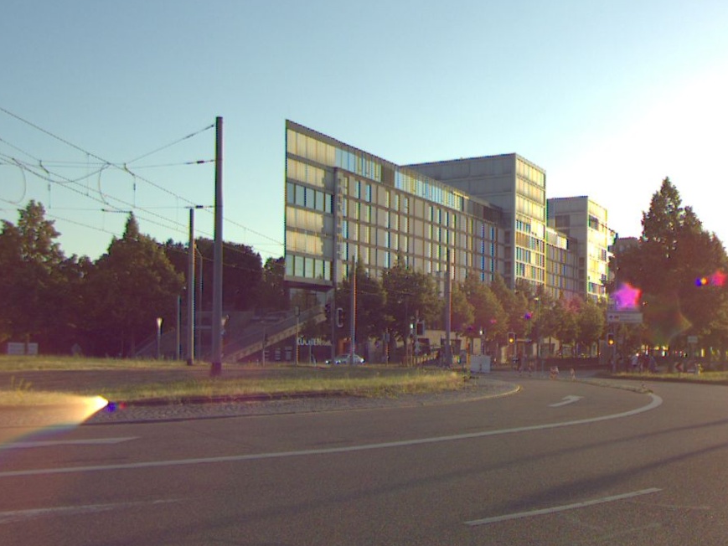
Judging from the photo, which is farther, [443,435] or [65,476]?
[443,435]

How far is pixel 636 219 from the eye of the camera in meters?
66.4

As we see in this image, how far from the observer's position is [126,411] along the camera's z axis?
45.2 ft

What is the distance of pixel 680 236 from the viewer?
62462 millimetres

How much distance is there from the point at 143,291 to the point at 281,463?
66.6 m

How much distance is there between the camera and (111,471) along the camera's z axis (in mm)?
8379

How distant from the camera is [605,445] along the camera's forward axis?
11.0 m

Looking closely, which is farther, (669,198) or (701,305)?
(669,198)

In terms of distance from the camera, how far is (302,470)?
866 cm

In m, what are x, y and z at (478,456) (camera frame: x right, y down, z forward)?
(1.39, 2.13, 9.78)

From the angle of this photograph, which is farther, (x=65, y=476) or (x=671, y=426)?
(x=671, y=426)

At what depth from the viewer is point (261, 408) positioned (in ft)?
49.9

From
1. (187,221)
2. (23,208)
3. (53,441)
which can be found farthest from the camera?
(23,208)

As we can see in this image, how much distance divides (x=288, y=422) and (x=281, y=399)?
3327 mm

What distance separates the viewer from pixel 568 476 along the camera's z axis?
8465mm

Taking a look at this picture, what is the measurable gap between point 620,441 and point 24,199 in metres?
70.6

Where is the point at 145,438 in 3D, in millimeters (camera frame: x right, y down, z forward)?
(-2915, 2137, 11087)

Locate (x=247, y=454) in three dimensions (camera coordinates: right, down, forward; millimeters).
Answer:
(-1374, 2070, 9753)

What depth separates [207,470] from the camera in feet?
27.9

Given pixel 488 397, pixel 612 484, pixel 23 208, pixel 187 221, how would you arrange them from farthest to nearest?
pixel 23 208 > pixel 187 221 > pixel 488 397 > pixel 612 484

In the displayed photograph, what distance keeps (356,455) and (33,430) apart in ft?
16.2

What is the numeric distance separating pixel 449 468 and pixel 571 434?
3873 mm

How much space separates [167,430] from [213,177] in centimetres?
1842
